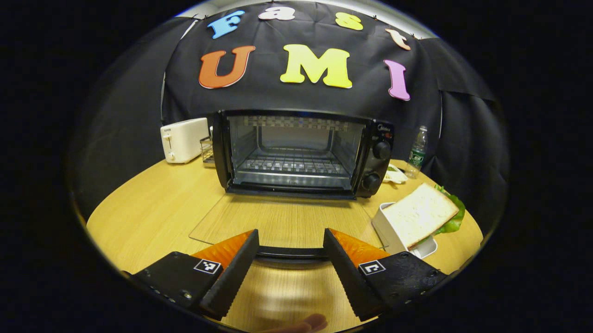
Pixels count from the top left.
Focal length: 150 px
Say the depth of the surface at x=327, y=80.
51.6 cm
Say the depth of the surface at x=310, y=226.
21.9 cm
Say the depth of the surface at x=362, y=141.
22.7 cm
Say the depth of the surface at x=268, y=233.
20.1 cm
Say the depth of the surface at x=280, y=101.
55.3 cm
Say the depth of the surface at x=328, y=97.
54.7 cm
